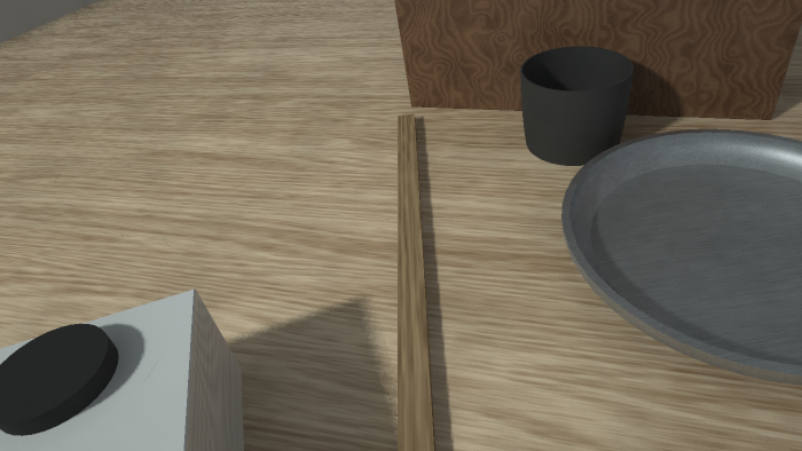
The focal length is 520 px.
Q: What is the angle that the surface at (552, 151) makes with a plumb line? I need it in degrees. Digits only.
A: 6
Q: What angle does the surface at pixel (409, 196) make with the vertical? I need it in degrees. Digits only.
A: 90
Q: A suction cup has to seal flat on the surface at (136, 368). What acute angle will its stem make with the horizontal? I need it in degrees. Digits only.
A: 90
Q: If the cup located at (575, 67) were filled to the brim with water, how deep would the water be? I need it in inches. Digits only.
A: 1.9
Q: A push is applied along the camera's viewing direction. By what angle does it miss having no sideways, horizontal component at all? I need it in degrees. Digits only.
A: 51
